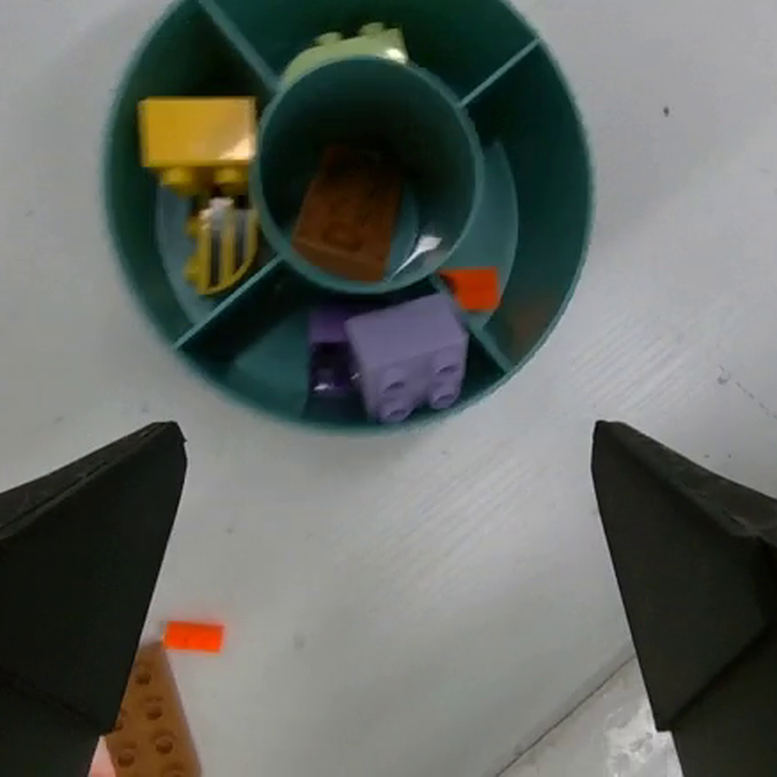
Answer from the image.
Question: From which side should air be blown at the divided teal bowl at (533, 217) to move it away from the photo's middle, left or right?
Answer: left

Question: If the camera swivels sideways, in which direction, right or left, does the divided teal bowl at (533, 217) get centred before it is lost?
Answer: right

